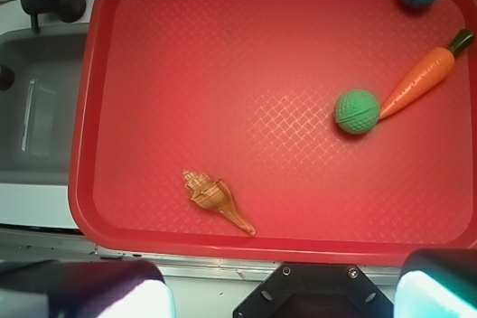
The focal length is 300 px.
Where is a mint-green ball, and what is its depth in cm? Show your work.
Pixel: (357, 112)
Opposite edges: (335, 112), (379, 112)
Size in the image = 379 - 335 = 44 px
Actual size ~ 4.1 cm
Distance from the camera = focal length * actual size / size in the image = 300 * 4.1 / 44 = 28.0 cm
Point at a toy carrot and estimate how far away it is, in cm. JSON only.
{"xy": [417, 86], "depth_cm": 28.3}
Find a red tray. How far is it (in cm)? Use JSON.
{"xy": [272, 4], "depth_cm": 31.1}
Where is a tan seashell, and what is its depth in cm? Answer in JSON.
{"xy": [218, 202], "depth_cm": 28.1}
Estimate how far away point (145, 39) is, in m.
0.311
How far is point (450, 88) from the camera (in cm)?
29.7
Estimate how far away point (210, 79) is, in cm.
30.5
